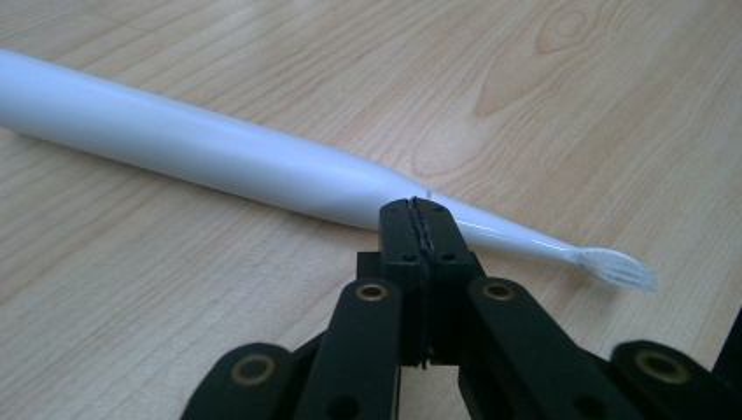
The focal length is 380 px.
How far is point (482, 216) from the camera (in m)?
0.12
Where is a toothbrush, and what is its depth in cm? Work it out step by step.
Position in the image: (217, 153)
Opposite edges: (313, 215), (333, 148)
Span in the image = √((333 − 313)² + (215 − 148)²) = 70 px
True span ≈ 2.4 cm
Distance = focal length × true span ÷ span in the image = 380 × 2.4 ÷ 70 = 13.0 cm
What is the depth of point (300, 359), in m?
0.06
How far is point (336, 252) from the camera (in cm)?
13.5
